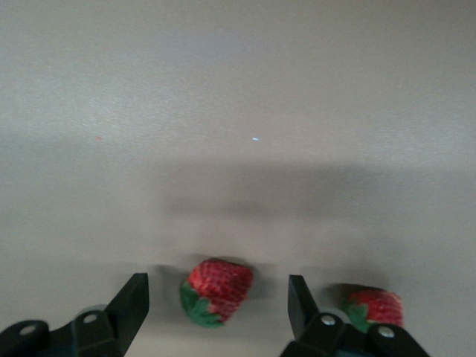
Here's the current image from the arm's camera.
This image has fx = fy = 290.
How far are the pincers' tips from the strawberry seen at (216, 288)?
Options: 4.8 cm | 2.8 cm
2.8 cm

